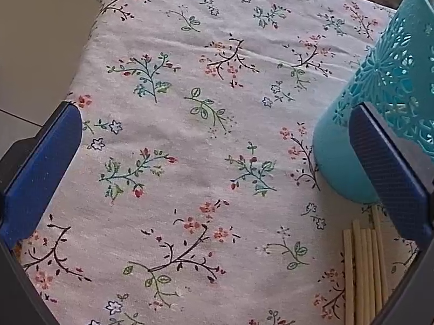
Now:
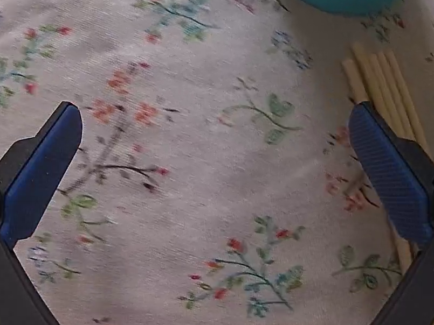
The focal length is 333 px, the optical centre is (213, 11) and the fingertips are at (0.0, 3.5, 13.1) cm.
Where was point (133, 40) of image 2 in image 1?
[222, 184]
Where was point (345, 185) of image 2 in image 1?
[324, 302]
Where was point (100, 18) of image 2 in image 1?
[202, 162]
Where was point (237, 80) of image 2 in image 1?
[280, 227]
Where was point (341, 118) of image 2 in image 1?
[332, 264]
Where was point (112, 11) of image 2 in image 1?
[211, 159]
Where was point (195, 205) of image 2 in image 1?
[237, 296]
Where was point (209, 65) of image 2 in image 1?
[266, 214]
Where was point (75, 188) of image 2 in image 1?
[159, 269]
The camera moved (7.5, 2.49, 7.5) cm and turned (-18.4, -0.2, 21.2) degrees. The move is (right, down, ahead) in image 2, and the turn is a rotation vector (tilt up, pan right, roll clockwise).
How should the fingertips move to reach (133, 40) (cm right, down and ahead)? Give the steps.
In image 1: (222, 184)
Lens distortion: too large to triangulate
Depth by eye ≈ 15.7 cm
Right of the camera = (x − centre x) × depth / focal length = (133 − 213) × 15.7 / 333 = -3.8 cm
Down from the camera = (y − centre y) × depth / focal length = (40 − 11) × 15.7 / 333 = 1.4 cm
From the fingertips = (right, down, depth) − fingertips = (-3.8, 1.4, 15.7) − (0.0, 3.5, 13.1) = (-3.8, -2.1, 2.6) cm
Between the fingers? no
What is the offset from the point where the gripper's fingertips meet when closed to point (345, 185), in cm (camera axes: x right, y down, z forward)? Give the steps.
In image 1: (324, 302)
Lens distortion: too large to triangulate
Depth by eye ≈ 12.4 cm
Right of the camera ≈ 5.8 cm
Down from the camera ≈ 7.7 cm
From the fingertips = (right, down, depth) − fingertips = (5.8, 7.7, 12.4) − (0.0, 3.5, 13.1) = (5.8, 4.2, -0.7) cm
Between the fingers? no
